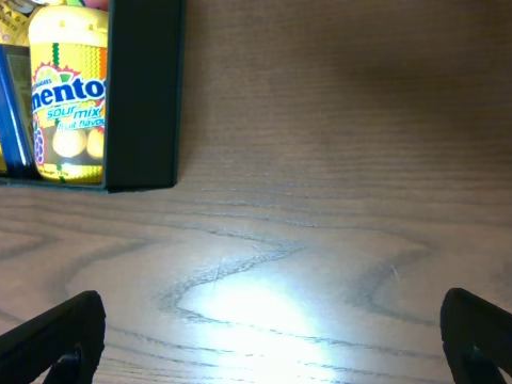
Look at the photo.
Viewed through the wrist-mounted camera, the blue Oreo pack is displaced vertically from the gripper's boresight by 5.9 centimeters up.
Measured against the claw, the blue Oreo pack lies left.
